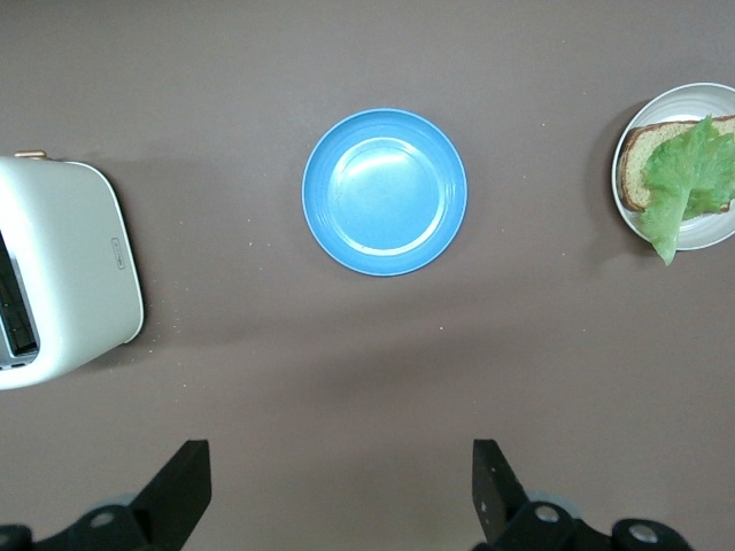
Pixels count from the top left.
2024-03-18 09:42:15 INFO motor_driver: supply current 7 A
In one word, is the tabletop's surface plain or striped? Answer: Plain
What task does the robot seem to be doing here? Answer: It seems to be making a sandwich.
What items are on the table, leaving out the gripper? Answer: Toaster, two plates, bread, lettuce
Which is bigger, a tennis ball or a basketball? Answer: A basketball is bigger than a tennis ball.
depth of the spot at pixel <672, 165> Answer: ~52.3 centimeters.
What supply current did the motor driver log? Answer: 7 A
Quick one: depth of the plate located at <680, 106>? Answer: ~54.5 centimeters.
